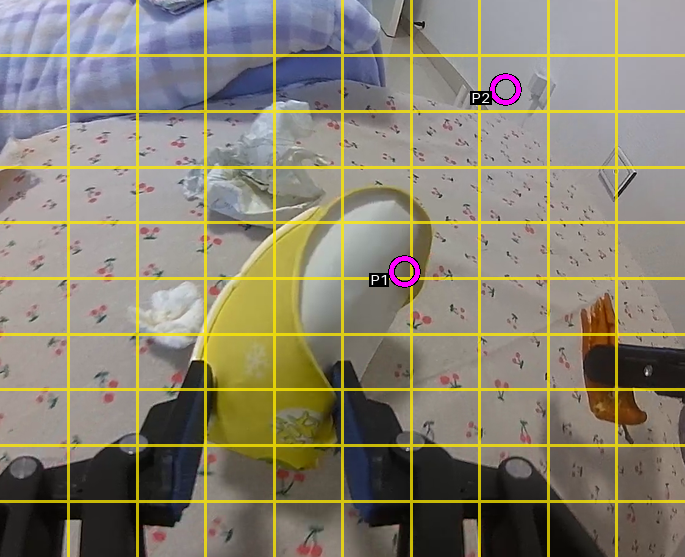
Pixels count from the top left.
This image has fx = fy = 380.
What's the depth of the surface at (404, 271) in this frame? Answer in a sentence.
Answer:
The distance from the camera to the surface at (404, 271) is 128 millimetres.
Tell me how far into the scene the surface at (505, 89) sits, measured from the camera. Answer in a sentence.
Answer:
Along the camera's viewing axis, the surface at (505, 89) is 1103 millimetres out.
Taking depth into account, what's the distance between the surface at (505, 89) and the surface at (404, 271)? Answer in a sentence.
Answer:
The surface at (505, 89) and the surface at (404, 271) sit about 1296 millimetres from each other.
